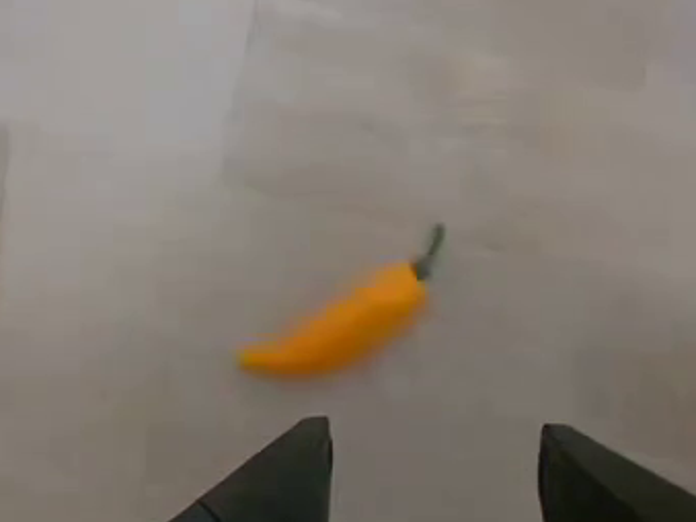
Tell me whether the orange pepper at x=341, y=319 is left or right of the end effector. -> left
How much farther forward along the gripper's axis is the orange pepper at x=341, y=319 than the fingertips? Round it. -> around 6cm
